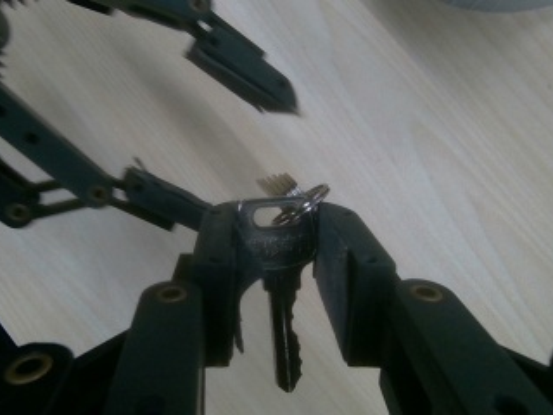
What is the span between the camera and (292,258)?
9.5 cm

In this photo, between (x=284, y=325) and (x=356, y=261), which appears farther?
(x=284, y=325)

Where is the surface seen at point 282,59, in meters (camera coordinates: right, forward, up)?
(0.003, 0.204, 0.080)

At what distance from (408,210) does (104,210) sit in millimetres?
168

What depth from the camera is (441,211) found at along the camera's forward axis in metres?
0.208

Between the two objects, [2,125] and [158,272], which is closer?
[2,125]

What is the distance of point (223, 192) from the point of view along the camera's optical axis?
8.13 inches

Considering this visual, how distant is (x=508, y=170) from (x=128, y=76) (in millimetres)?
211

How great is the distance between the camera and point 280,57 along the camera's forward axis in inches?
8.03

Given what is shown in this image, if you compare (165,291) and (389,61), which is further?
(389,61)

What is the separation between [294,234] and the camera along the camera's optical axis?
95 millimetres

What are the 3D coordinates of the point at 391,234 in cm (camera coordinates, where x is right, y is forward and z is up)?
(6.1, 20.8, -1.4)

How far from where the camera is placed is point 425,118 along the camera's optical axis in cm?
20.6

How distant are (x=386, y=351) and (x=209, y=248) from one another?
0.134 ft

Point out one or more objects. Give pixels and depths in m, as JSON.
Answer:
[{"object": "single dark key", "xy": [284, 294], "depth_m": 0.095}]

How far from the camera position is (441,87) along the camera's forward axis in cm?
20.5

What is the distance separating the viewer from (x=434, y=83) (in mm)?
205

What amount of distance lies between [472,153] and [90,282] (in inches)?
8.72
